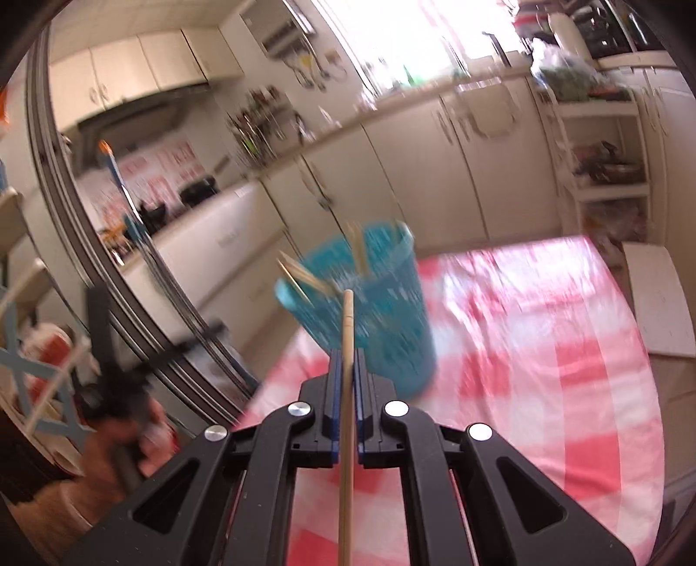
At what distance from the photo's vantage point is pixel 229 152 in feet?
5.952

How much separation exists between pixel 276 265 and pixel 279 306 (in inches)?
9.56

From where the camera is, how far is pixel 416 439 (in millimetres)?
69

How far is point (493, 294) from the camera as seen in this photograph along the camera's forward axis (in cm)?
32.8

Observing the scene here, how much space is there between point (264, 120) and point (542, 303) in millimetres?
2004

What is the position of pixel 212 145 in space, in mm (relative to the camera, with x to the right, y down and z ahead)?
(-1069, -1154, 1690)

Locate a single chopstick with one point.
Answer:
(347,436)

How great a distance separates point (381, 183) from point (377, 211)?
0.151 meters

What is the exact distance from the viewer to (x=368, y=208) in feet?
4.172

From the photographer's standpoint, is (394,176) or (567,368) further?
(394,176)

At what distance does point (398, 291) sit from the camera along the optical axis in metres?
0.207

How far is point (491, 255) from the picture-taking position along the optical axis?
397 millimetres

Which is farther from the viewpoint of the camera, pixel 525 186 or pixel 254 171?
pixel 254 171

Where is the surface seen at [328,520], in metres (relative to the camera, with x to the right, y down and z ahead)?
(-0.017, 0.207, 0.176)

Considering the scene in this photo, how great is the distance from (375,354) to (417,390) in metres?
0.082

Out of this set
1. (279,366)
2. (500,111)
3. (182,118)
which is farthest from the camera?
(182,118)

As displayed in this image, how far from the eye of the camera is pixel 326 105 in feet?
4.768

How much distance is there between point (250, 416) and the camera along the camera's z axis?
0.335 m
